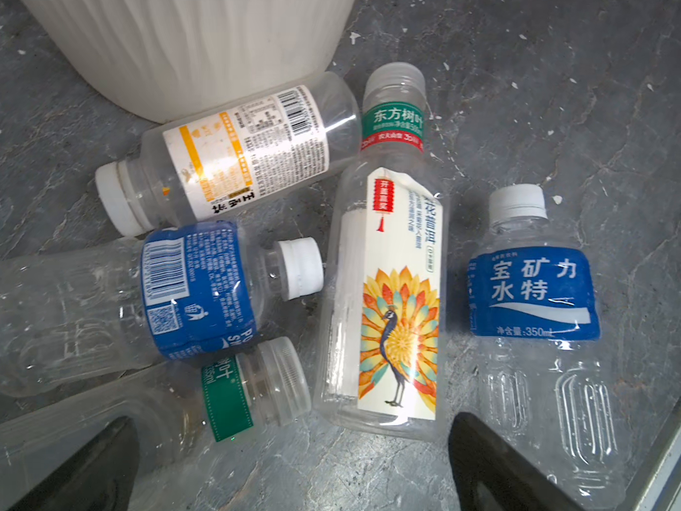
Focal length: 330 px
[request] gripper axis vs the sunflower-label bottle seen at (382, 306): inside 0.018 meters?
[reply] no
